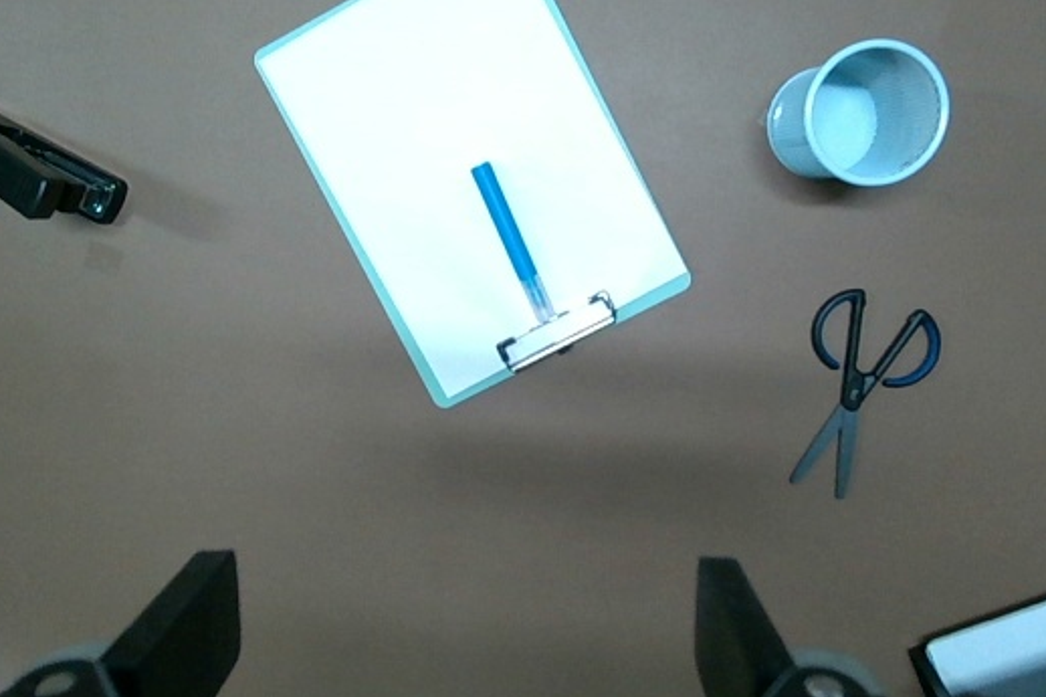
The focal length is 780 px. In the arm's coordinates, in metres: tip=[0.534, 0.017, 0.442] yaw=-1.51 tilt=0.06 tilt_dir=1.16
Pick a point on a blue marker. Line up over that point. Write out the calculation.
Blue marker: at (483, 172)
Where the gripper would land: (535, 318)
Gap right in the picture ≈ -0.037 m
Gap up in the picture ≈ 0.110 m
Picture right, in the arm's axes = (cos(yaw), sin(yaw)) = (cos(-1.51), sin(-1.51)) = (0.061, -0.998)
Picture up, in the arm's axes = (-sin(yaw), cos(yaw)) = (0.998, 0.061)
Move = gap right * picture right + gap up * picture up = -0.037 * (0.061, -0.998) + 0.110 * (0.998, 0.061) = (0.108, 0.044) m
Goal = tip + move = (0.534, 0.017) + (0.108, 0.044) = (0.642, 0.061) m
Length of the move = sqrt(0.108^2 + 0.044^2) = 0.117 m
Lined up already (within 0.02 m)? 0.117 >= 0.02, so no
